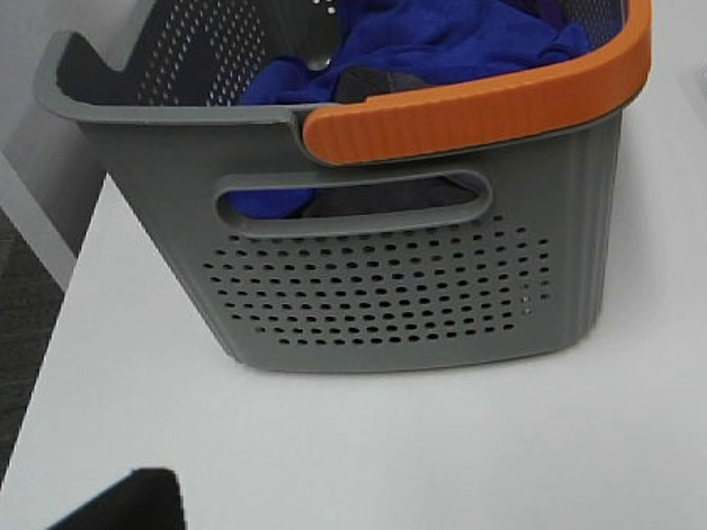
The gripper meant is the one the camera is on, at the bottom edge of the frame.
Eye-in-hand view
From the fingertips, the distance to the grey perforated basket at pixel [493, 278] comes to 0.265 m.
